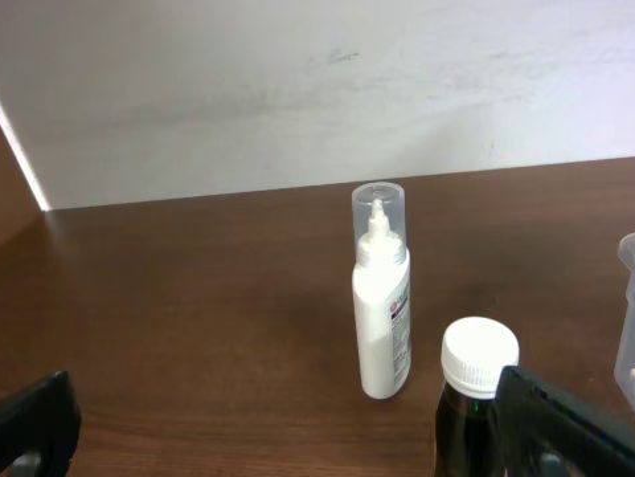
Aligning the TCP with the white bottle requires a shift to the right.
The remaining forward travel before the fingers are even with the white bottle is 14.2 cm.
